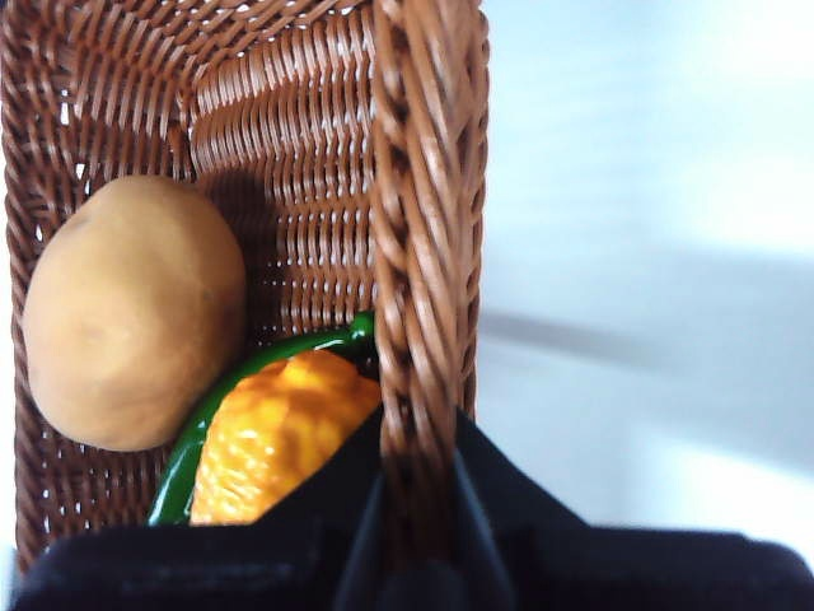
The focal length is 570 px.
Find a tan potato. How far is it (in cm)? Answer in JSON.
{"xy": [134, 312], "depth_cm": 16.6}
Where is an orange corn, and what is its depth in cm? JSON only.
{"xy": [279, 439], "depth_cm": 13.8}
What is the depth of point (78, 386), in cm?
16.6
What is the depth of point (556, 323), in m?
0.23
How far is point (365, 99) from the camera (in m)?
0.18
